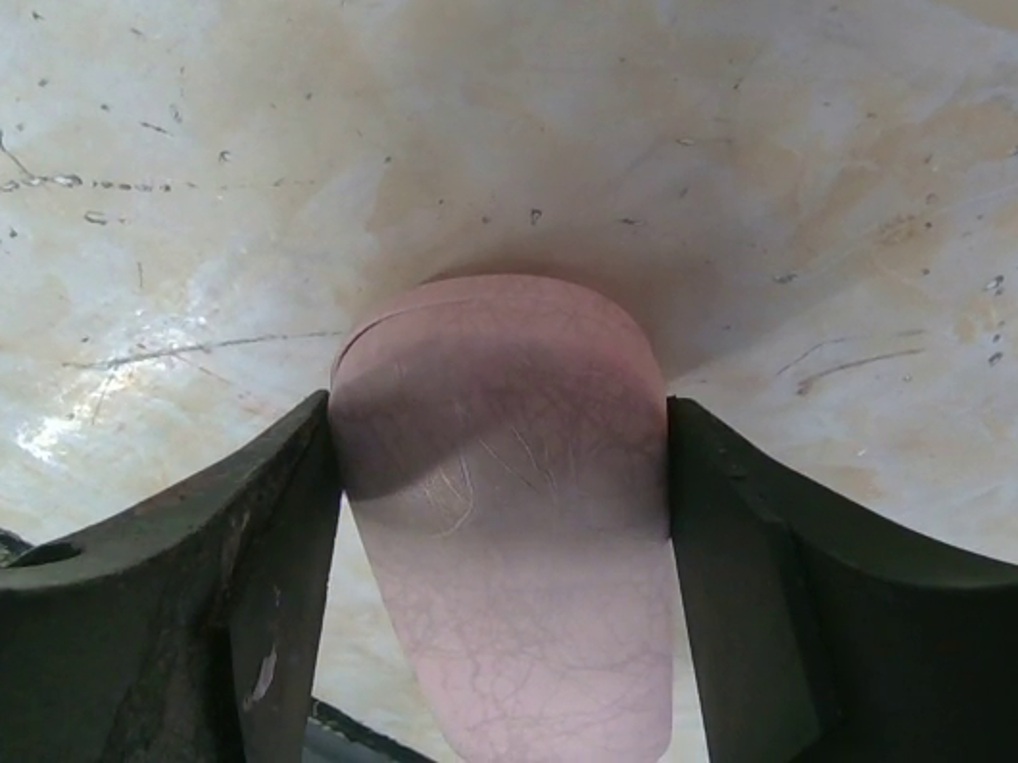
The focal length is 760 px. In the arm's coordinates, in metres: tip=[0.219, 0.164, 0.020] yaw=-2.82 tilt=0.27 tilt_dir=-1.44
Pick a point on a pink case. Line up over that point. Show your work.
Pink case: at (506, 610)
Where the gripper would land: (515, 410)
Gap right in the image ≈ -0.003 m
Gap up in the image ≈ -0.023 m
Image right, in the arm's axes = (cos(yaw), sin(yaw)) = (cos(-2.82), sin(-2.82)) = (-0.949, -0.316)
Image up, in the arm's axes = (-sin(yaw), cos(yaw)) = (0.316, -0.949)
Move = gap right × image right + gap up × image up = -0.003 × (-0.949, -0.316) + (-0.023) × (0.316, -0.949) = (-0.004, 0.023) m
Target = tip + move = (0.219, 0.164) + (-0.004, 0.023) = (0.215, 0.187) m
Length of the move = √((-0.004)² + 0.023²) = 0.023 m
Lined up to begin with (within 0.02 m)? 0.023 ≥ 0.02, so no
